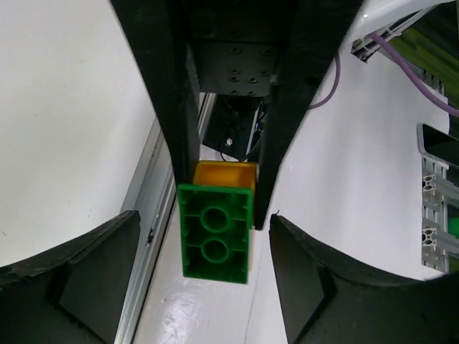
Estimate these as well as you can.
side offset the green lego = Right by 0.007 metres.
